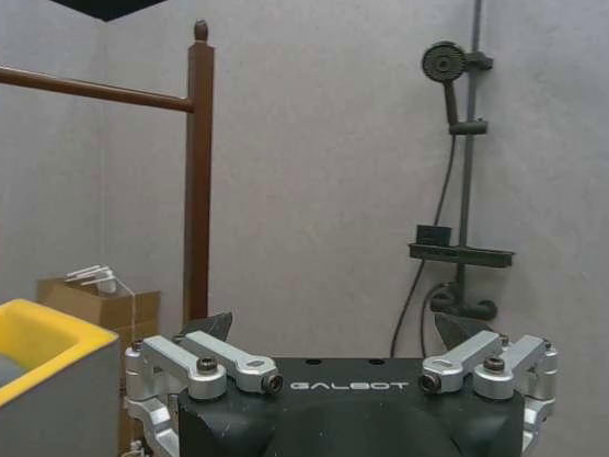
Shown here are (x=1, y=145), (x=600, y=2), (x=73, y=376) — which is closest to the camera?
(x=600, y=2)

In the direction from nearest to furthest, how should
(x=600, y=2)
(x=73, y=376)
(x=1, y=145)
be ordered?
(x=600, y=2) → (x=73, y=376) → (x=1, y=145)

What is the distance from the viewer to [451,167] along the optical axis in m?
1.312

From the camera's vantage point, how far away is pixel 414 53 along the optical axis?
1382 millimetres

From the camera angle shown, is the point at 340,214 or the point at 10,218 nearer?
the point at 340,214

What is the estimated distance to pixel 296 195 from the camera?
1.669 meters

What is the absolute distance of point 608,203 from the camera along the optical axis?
1.092 meters

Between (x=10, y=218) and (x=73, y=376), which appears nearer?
(x=73, y=376)

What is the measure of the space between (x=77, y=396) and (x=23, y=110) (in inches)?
52.71

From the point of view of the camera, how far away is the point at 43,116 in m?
2.050

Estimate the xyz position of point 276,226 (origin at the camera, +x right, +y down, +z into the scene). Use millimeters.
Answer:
(-109, -8, 1728)

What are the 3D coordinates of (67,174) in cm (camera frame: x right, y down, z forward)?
(-117.4, -26.6, 214.6)

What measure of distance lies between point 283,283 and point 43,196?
1284 millimetres

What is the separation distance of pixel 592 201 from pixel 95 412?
5.619 feet

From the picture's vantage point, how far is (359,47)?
1494mm

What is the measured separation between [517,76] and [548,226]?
0.438m

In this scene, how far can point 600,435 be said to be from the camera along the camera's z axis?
1.113m

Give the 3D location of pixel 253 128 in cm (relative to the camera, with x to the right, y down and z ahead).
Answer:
(-21.0, -41.5, 179.1)

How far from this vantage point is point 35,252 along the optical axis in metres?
2.085

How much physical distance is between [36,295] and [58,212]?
41.6 centimetres

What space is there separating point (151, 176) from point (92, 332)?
943 mm

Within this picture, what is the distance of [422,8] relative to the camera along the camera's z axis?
4.464 feet

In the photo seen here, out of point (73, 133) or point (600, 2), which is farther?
point (73, 133)
